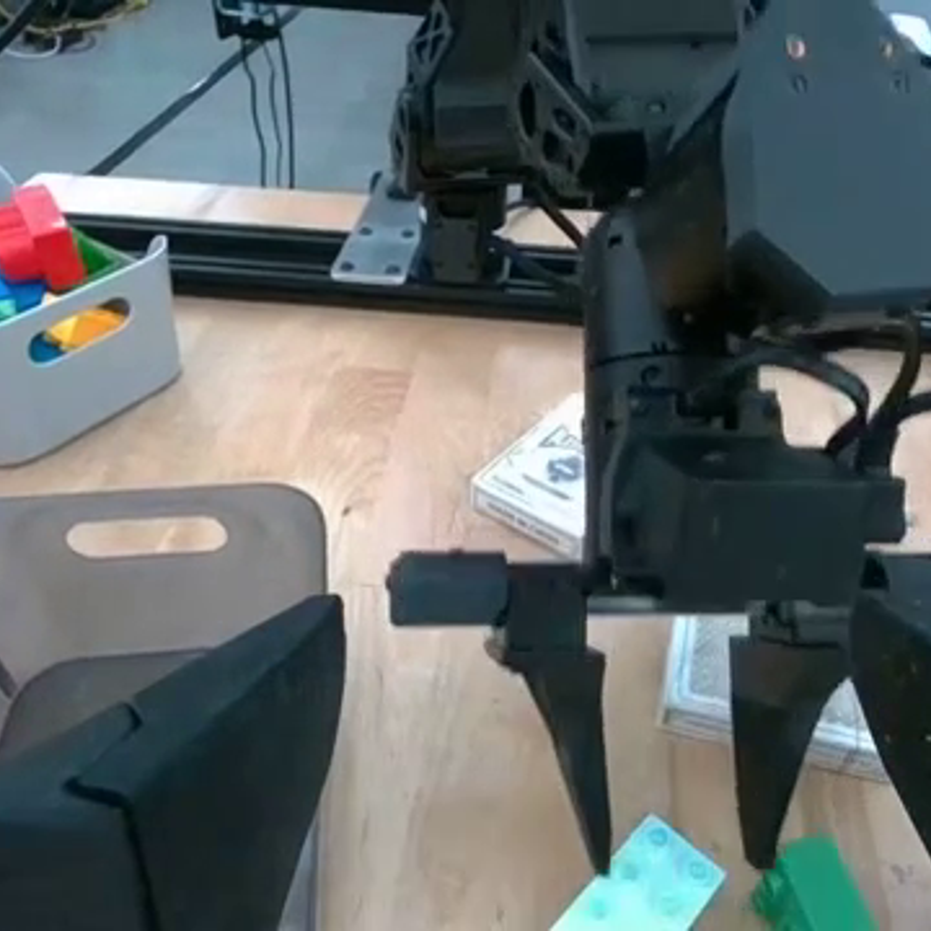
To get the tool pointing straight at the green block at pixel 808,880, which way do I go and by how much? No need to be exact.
Right by 8 cm; down by 15 cm.

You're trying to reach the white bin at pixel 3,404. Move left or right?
Left.

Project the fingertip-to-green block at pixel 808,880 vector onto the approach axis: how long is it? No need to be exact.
~10 cm.

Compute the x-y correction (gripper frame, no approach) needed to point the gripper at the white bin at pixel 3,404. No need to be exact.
Left by 26 cm; down by 5 cm.

